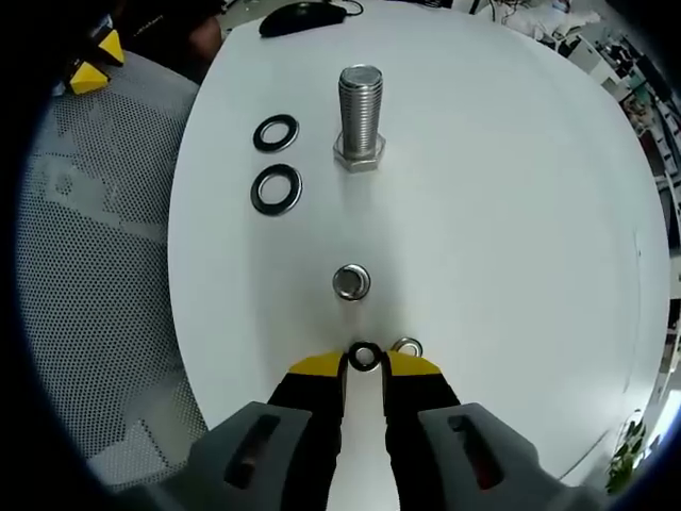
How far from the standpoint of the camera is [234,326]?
0.124m

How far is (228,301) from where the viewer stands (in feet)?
0.414

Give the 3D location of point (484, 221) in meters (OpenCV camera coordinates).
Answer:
(0.086, -0.021, 0.130)

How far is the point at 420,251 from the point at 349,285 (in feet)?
0.150

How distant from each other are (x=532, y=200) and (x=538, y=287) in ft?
0.222

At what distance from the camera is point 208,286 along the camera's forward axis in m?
0.128

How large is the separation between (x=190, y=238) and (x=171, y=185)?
67mm

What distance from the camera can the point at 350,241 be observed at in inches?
5.09

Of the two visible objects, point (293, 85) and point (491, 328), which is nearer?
point (491, 328)

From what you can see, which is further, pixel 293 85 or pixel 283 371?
pixel 293 85

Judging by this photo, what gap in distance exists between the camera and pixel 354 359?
0.390ft

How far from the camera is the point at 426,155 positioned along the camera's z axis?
5.35 inches

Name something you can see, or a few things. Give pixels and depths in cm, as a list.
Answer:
- small stud (350, 282): 12.3 cm
- large threaded bolt (360, 115): 8.8 cm
- small dark washer (364, 357): 12.0 cm
- white table (511, 214): 13.0 cm

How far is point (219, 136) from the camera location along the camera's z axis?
0.470ft

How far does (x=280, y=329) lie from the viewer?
4.87 inches

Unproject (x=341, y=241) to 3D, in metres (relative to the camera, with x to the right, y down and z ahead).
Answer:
(-0.008, -0.007, 0.129)

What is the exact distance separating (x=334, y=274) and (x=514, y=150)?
0.175 m
